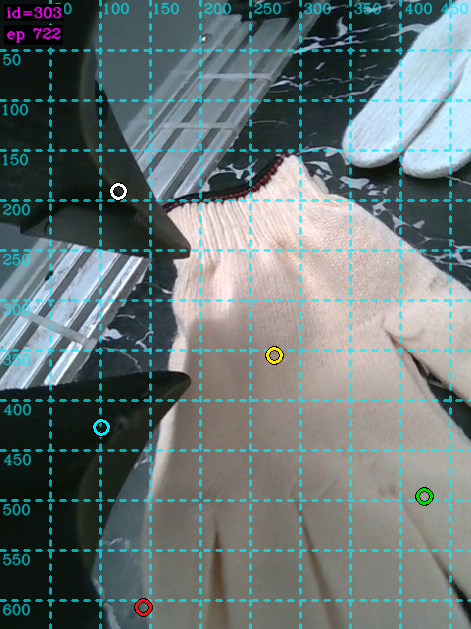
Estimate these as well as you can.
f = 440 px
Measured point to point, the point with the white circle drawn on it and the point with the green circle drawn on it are twelve centimetres apart.
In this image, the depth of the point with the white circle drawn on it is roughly eight centimetres.
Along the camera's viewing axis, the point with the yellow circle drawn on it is sixteen centimetres out.
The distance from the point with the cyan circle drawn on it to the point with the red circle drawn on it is eleven centimetres.
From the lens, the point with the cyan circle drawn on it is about eight centimetres away.
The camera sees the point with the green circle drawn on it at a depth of thirteen centimetres.
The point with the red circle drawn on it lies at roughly fifteen centimetres from the camera.
